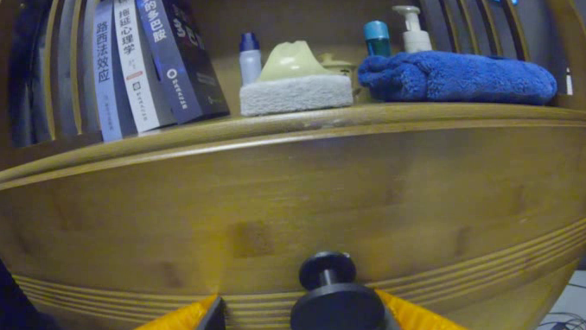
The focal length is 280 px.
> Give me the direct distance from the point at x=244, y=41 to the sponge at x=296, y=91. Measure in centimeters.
approx. 28.3 cm
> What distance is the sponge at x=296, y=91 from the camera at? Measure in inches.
approx. 6.1 in
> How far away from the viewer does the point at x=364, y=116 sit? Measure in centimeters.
approx. 13.3 cm
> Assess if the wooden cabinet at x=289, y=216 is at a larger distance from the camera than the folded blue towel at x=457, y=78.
no
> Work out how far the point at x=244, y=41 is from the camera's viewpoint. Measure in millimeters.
approx. 375 mm
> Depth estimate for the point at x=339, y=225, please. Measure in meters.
approx. 0.120 m
